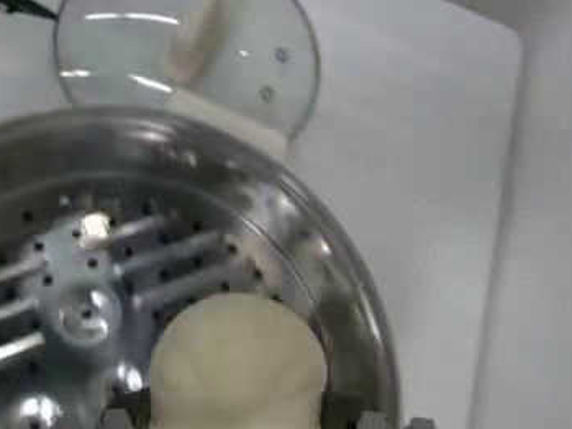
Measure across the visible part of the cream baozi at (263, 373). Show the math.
Real size ≈ 7.4 cm
Opposite edges: (149, 372), (326, 374)
Apparent size = √((326 − 149)² + (374 − 372)²) = 177 px
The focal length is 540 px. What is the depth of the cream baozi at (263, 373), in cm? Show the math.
Depth = focal length × real size ÷ apparent size = 540 × 7.4 ÷ 177 = 22.6 cm
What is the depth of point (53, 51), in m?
0.542
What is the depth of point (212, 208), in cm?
36.3
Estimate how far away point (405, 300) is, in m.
0.536
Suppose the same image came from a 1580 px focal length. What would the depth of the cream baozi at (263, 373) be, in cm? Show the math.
Depth = focal length × real size ÷ apparent size = 1580 × 7.4 ÷ 177 = 66.1 cm
